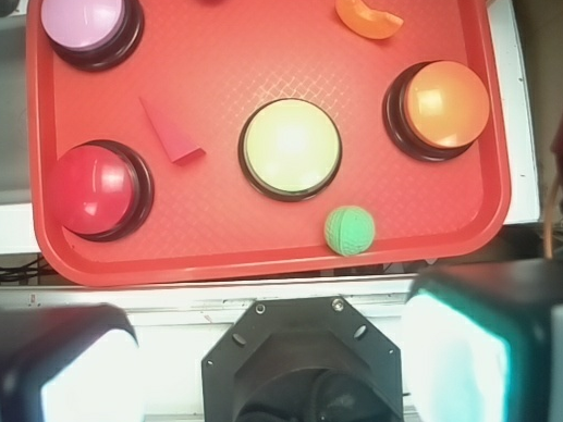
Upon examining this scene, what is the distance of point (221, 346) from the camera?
295 millimetres

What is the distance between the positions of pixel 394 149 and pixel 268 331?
0.635 feet

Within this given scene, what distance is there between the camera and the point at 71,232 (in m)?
0.314

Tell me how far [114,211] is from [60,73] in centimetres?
14.8

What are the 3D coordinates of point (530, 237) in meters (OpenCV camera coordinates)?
(0.239, 0.026, 0.337)

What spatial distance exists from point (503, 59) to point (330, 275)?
27.0 centimetres

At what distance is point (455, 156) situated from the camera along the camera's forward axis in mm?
316

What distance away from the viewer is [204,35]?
0.318 meters

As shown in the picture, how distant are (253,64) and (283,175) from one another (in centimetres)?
11.3

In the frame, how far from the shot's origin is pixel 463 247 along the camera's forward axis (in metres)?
0.319

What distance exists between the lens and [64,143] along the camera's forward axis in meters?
0.313

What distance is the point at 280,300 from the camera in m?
0.305

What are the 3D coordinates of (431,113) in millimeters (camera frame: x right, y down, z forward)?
(123, -79, 290)

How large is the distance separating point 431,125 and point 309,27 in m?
0.143

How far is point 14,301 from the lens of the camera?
1.035 feet

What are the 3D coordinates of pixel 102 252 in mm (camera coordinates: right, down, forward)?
(-159, 38, 314)

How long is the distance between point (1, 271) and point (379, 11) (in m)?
0.425

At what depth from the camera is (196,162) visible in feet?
1.033
